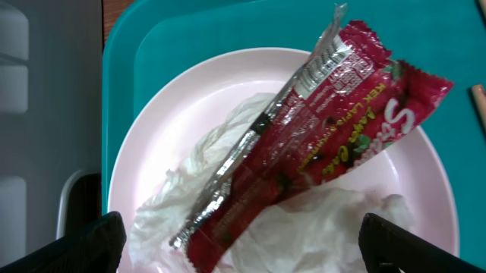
Closer to the gripper's fingertips: the plate at <190, 107> or the teal tray at <169, 33>?
Answer:
plate
In terms of the image's left and right, which way does the teal tray at <169, 33> go to reach the thin wooden chopstick at <478, 89>?
Answer:
right
To place the teal tray at <169, 33> at the thin wooden chopstick at <478, 89>, would a person move it down or up in the picture?
Answer:
down
